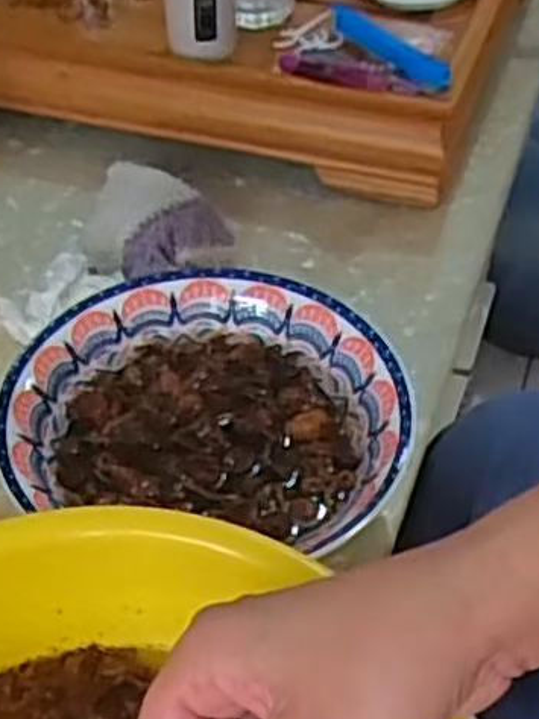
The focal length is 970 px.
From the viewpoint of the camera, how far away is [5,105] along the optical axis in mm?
768

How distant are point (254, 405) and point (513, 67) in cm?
44.5

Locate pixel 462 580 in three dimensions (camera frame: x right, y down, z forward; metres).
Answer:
(0.052, 0.060, 0.259)

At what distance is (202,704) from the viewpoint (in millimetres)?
272

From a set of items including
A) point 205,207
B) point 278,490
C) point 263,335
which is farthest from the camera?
point 205,207

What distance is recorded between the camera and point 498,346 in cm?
122.4

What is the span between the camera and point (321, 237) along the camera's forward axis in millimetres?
697

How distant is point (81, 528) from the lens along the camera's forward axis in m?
0.39

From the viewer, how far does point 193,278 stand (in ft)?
1.83

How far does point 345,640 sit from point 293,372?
294 mm

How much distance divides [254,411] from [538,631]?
27.2 cm

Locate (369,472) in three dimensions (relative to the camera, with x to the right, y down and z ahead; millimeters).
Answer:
(49, 57, 481)

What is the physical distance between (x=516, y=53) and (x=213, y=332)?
0.42 m

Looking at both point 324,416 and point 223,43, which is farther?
point 223,43

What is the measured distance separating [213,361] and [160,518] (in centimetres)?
16.8

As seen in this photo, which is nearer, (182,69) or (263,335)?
(263,335)

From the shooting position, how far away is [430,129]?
0.67 meters

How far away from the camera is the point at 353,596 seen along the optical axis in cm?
26.2

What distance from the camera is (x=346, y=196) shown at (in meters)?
0.72

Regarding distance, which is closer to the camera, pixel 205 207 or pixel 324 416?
pixel 324 416

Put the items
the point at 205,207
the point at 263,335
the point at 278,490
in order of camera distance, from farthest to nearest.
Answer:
the point at 205,207 → the point at 263,335 → the point at 278,490

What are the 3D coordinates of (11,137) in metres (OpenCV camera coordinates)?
(-0.197, -0.165, 0.773)

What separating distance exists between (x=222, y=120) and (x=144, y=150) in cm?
6.6
